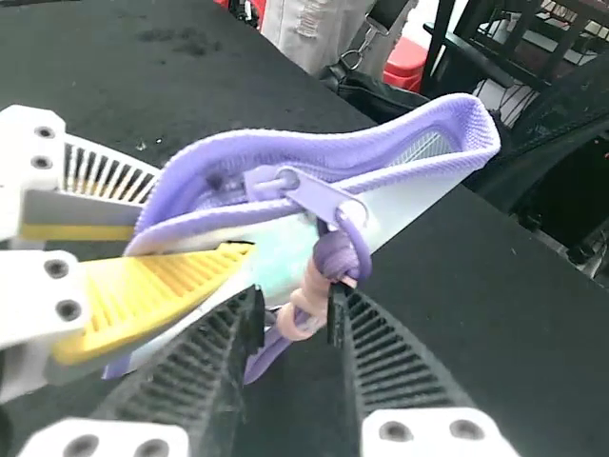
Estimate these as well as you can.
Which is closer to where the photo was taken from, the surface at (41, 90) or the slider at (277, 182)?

slider at (277, 182)

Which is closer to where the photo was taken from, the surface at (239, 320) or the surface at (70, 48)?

surface at (239, 320)

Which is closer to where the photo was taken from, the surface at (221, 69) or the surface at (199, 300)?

surface at (199, 300)

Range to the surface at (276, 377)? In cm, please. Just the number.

28.9

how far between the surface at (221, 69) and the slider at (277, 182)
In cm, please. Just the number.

43.3

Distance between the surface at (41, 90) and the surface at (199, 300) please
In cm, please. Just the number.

38.4

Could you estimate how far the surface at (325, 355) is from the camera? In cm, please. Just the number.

30.7

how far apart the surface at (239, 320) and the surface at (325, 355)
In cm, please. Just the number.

20.8

